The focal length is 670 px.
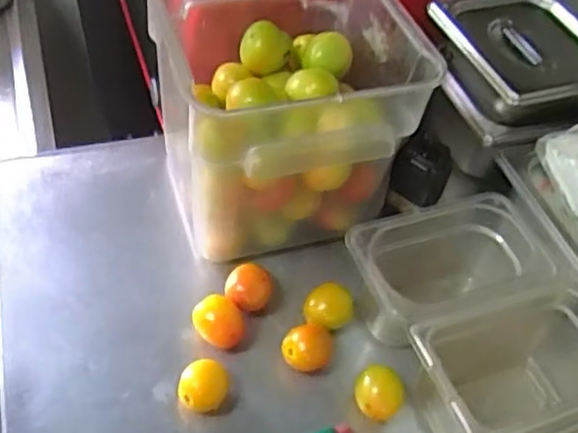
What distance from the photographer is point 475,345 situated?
0.631 metres

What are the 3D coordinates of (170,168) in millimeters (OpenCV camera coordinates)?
(-130, -53, 722)

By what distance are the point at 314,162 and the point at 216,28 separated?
0.235 meters

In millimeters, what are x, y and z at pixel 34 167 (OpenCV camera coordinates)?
(-275, -53, 707)

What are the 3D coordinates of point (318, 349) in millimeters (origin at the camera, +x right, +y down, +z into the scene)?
(25, 117, 604)

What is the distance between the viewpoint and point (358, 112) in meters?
0.565

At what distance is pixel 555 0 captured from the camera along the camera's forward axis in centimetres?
76.2

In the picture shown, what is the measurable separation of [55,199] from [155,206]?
0.345 feet

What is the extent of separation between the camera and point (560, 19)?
749 millimetres

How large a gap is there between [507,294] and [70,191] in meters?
0.444

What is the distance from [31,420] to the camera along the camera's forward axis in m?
0.558

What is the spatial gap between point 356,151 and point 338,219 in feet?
0.450

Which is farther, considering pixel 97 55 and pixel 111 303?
pixel 97 55

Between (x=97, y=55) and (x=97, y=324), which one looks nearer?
(x=97, y=324)

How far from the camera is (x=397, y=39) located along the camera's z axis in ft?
1.937

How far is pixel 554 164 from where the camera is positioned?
664 mm

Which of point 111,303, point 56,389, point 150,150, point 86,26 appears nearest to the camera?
point 56,389

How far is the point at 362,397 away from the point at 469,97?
1.138 ft

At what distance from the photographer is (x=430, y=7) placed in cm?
73.5

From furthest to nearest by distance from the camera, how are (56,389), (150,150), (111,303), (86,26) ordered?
(86,26)
(150,150)
(111,303)
(56,389)

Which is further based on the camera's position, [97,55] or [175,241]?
[97,55]

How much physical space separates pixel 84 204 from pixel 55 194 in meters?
0.035

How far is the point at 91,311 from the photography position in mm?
629
